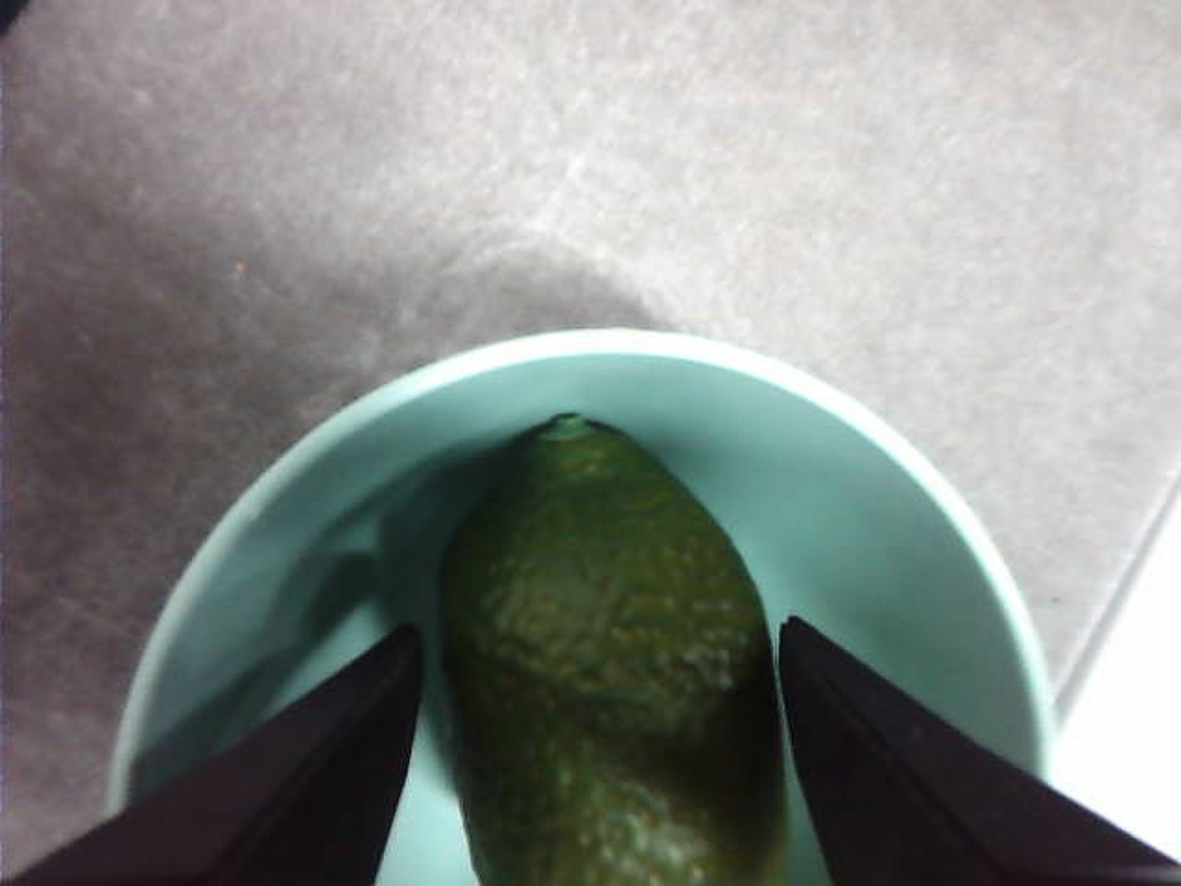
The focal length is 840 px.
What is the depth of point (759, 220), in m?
0.172
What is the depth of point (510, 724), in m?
0.100
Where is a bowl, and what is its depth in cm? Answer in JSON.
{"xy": [279, 556], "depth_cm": 11.1}
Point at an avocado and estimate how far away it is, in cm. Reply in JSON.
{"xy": [609, 667], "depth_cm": 9.8}
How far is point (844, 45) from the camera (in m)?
0.176
